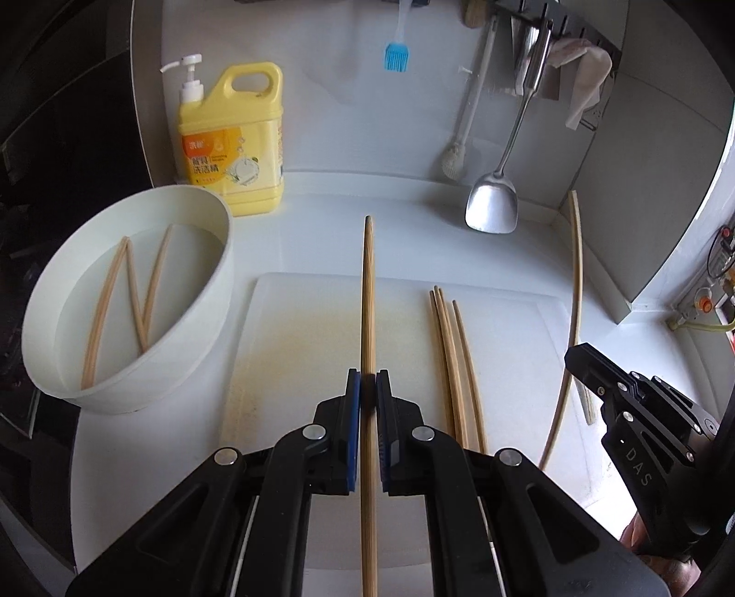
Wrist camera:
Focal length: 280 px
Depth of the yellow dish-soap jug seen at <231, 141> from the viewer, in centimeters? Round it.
28 centimeters or so.

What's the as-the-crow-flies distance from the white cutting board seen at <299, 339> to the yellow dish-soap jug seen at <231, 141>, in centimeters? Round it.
They're about 26 centimeters apart.

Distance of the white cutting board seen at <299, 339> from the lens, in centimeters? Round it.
24 centimeters.

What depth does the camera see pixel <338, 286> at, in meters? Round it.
0.29 meters from the camera.

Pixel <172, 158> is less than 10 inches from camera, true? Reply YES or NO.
NO.

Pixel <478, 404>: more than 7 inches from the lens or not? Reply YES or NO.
YES.

